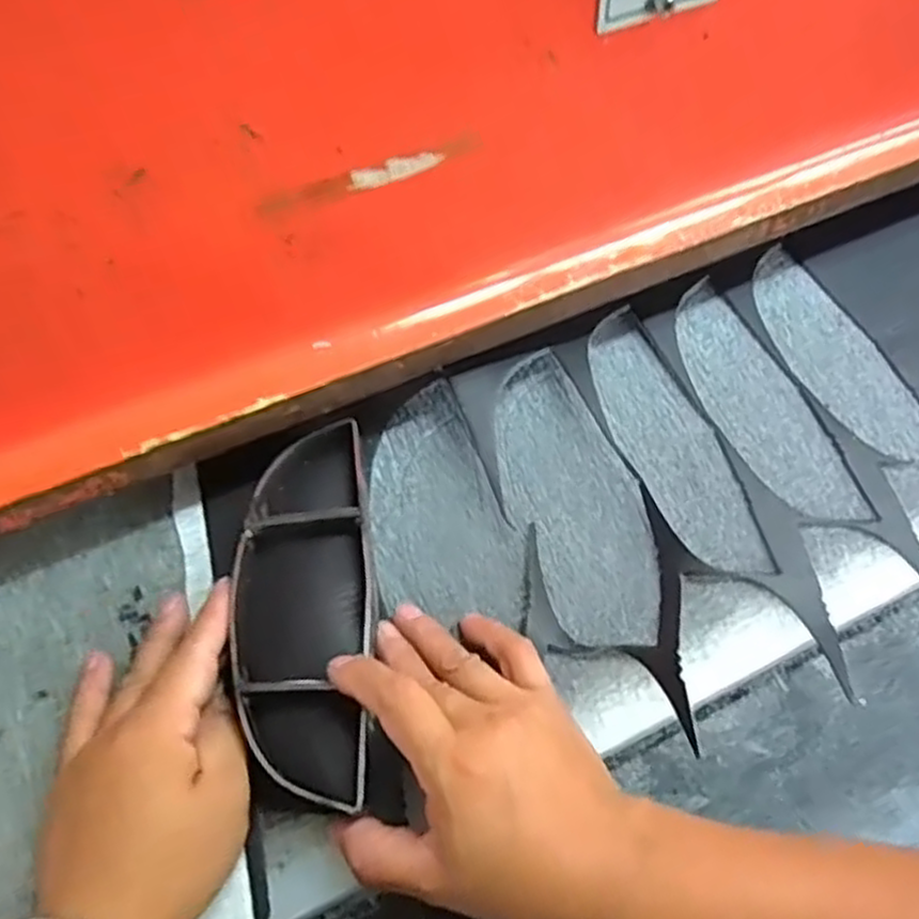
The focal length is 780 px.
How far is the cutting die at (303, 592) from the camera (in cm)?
37.4
